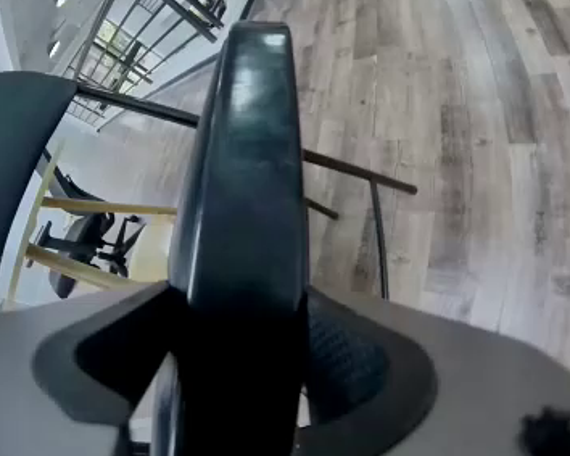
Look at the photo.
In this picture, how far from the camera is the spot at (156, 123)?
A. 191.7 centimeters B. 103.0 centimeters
A.
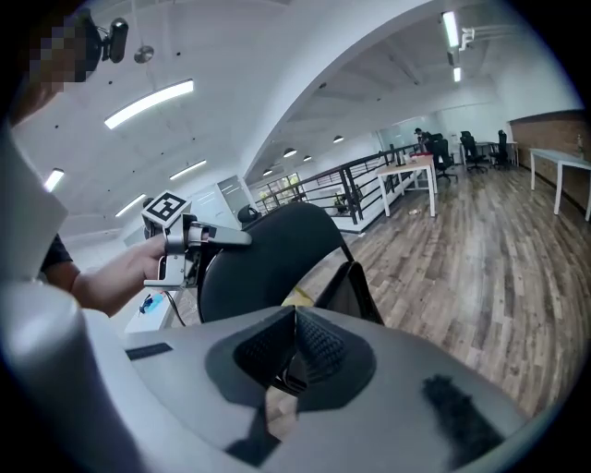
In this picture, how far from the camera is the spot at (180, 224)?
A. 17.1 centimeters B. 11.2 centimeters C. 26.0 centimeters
A.
